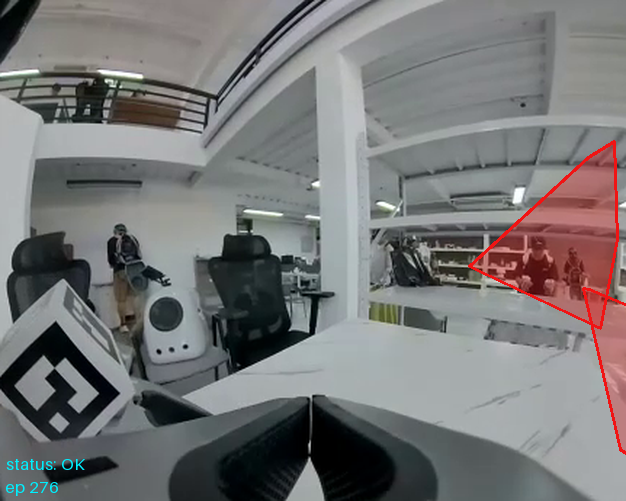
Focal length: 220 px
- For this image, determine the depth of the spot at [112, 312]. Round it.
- Roughly 2.7 meters from the viewpoint.
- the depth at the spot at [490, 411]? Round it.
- I'd estimate 0.2 meters.
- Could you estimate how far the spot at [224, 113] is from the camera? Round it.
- Its depth is about 2.2 meters.
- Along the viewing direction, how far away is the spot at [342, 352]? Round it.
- 0.4 meters.
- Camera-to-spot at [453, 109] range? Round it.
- Roughly 2.0 meters from the viewpoint.
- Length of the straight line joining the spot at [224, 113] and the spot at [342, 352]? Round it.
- About 2.7 meters.
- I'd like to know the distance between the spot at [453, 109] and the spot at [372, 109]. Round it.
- Roughly 0.9 meters.
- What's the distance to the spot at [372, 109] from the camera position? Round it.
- 2.2 meters or so.
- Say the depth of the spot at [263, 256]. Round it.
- Roughly 1.5 meters from the viewpoint.
